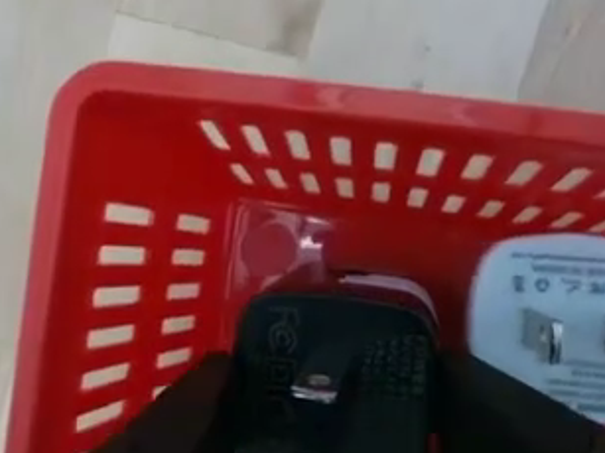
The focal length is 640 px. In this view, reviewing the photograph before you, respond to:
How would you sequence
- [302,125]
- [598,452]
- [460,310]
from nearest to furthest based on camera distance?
[598,452] → [302,125] → [460,310]

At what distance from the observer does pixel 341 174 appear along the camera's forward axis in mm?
118

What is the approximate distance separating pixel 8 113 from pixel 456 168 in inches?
4.36

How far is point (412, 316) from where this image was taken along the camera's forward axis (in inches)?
3.89

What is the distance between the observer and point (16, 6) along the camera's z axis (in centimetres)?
15.5

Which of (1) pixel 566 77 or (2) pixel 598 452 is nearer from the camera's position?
(2) pixel 598 452

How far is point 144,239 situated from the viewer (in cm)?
11.4

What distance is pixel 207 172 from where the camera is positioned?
0.13 meters

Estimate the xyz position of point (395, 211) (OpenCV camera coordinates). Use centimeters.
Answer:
(1.9, -0.3, 13.5)

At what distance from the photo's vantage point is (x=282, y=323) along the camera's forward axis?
3.95 inches

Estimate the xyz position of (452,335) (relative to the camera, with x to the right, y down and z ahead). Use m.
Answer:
(0.032, 0.024, 0.138)

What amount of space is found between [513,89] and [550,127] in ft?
0.20

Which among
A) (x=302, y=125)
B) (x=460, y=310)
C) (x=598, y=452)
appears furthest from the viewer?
(x=460, y=310)

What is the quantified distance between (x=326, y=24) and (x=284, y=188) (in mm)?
41

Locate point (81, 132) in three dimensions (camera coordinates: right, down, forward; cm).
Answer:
(-3.3, -1.4, 9.4)

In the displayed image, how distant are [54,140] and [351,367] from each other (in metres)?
0.06

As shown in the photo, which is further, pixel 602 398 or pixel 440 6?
pixel 440 6

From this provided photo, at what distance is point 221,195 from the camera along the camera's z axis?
0.14 meters

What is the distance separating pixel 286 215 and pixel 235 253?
14mm

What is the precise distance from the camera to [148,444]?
0.07 meters

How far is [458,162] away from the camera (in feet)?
0.33

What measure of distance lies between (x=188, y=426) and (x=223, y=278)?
72mm

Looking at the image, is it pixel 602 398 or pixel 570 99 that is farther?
pixel 570 99
